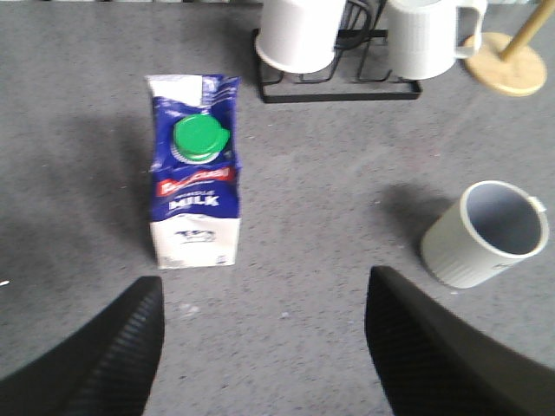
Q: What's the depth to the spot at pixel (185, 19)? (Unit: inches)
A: Maybe 25.0 inches.
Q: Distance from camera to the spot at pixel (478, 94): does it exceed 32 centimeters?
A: yes
